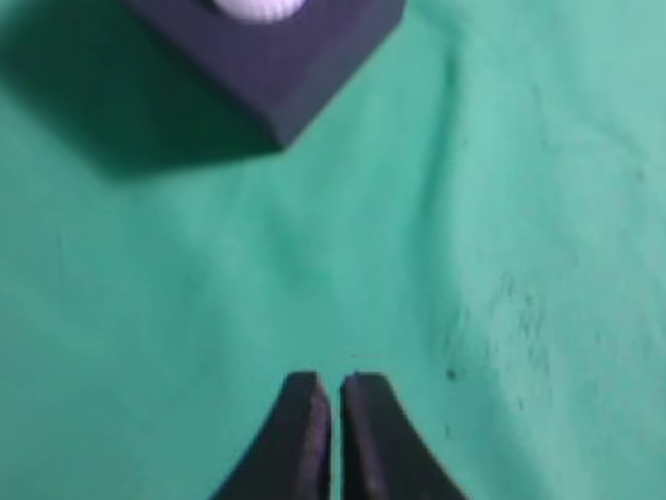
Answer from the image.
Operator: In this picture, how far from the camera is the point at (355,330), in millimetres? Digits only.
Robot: 383
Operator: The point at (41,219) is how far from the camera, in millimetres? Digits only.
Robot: 387
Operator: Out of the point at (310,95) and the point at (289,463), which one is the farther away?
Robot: point at (310,95)
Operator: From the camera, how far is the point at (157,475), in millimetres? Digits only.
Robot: 380
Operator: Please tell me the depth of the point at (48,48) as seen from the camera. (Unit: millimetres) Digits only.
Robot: 392
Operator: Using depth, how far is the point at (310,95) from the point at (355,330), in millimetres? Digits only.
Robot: 108
